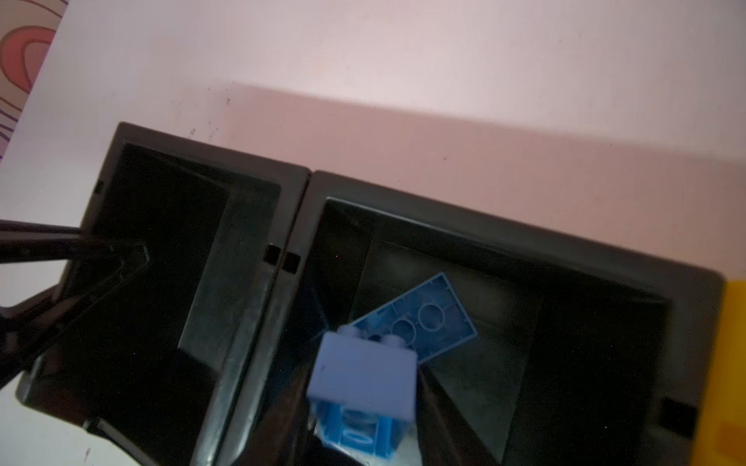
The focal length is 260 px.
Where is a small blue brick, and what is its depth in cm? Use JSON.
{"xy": [363, 375], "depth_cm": 7.9}
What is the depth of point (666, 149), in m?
0.130
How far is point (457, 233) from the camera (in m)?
0.091
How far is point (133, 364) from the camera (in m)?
0.176
